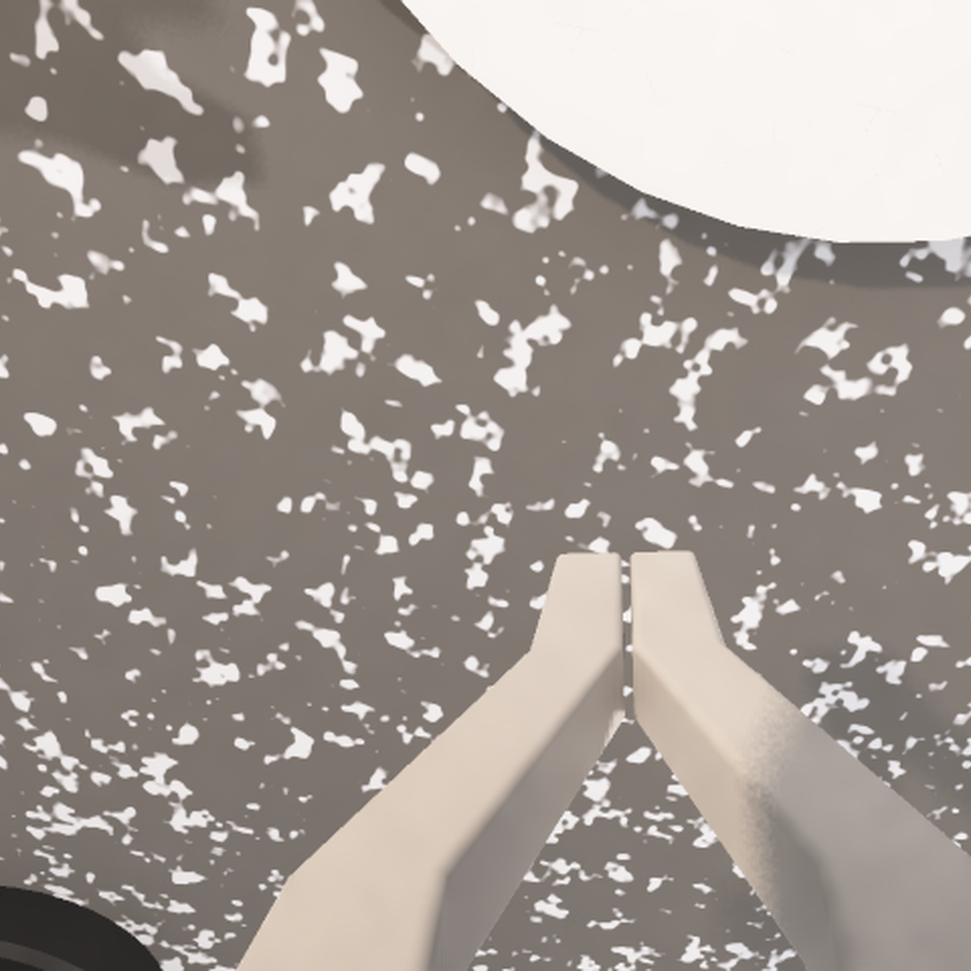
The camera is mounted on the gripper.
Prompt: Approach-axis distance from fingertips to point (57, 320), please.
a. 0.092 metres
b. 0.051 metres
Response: a

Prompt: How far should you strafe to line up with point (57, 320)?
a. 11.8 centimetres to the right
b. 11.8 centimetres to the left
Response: b

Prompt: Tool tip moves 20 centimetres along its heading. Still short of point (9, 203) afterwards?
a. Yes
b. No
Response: b

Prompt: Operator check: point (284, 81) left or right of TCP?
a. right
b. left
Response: b

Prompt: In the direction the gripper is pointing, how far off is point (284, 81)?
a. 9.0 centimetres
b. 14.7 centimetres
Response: a

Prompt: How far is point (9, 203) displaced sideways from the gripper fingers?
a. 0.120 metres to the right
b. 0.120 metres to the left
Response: b

